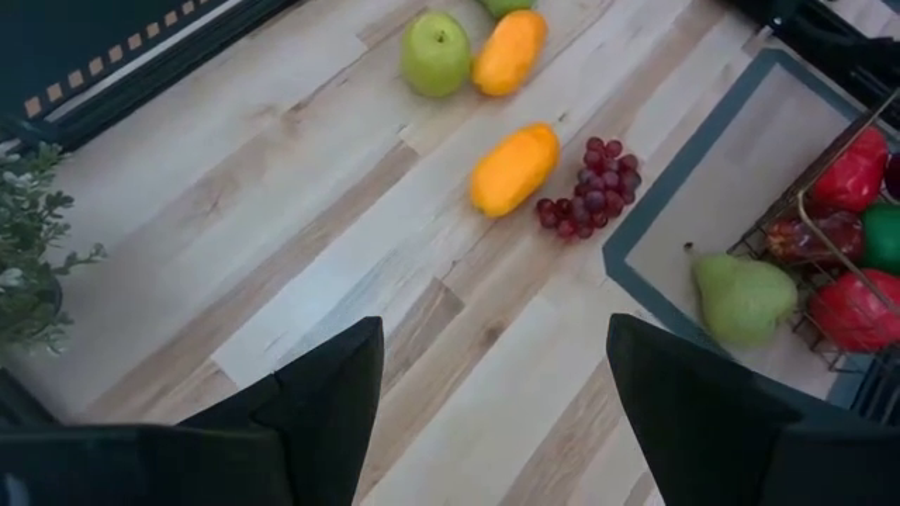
If I slice the image with a vertical cut through the gripper, which piece, right or left, would not contain the red fruit seen at (613, 146)?
a) left
b) right
a) left
Seen from the camera, would moving rightward make the gripper's sideways miss of the green pear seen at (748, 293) worse?
a) no
b) yes
a) no
If the camera image were accidentally flipped horizontally once, which side of the gripper would the green pear be on, right or left?
a) right
b) left
b) left
Quick one: tapping the green apple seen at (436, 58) to move it nearer the red fruit seen at (613, 146). right or left side, as seen in the image?
a) right
b) left
b) left
